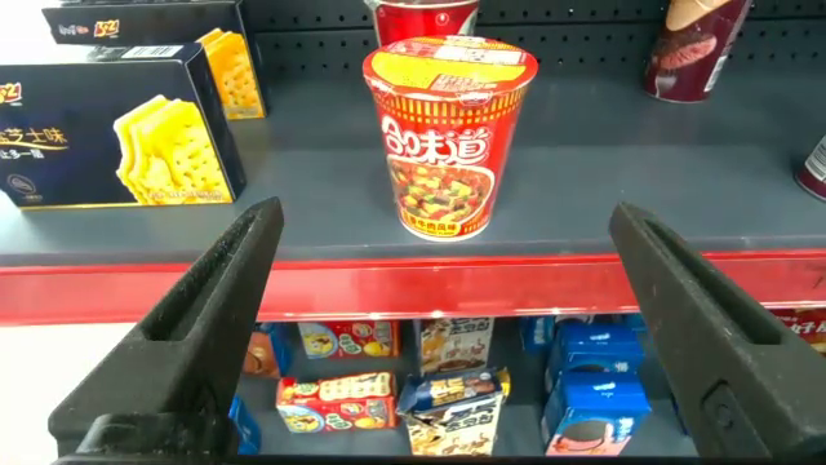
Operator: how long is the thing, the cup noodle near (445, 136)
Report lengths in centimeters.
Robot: Estimated 10.8 cm.
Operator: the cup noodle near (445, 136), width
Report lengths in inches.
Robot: Somewhere near 2.8 in.
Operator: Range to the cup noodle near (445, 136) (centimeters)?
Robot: 20.4 cm.
